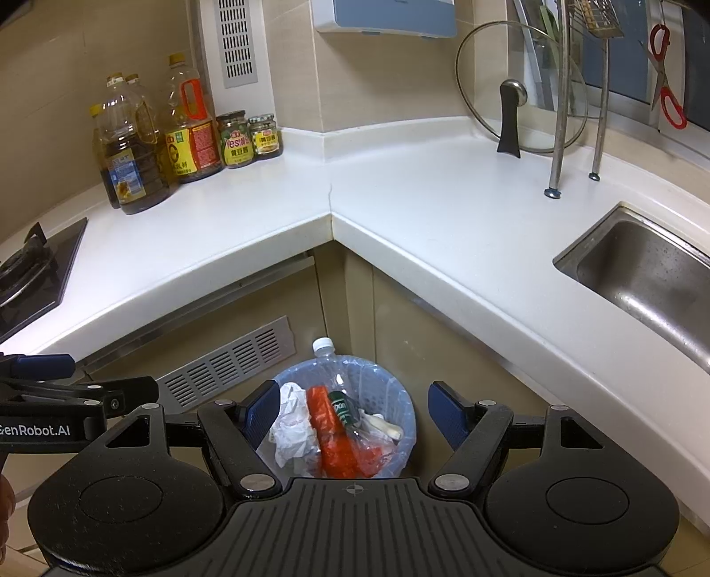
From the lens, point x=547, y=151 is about 600 mm away.
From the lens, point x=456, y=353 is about 335 mm away.
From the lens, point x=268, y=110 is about 669 mm away.
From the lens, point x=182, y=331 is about 379 mm away.
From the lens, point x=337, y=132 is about 562 mm away.
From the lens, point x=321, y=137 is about 549 mm away.
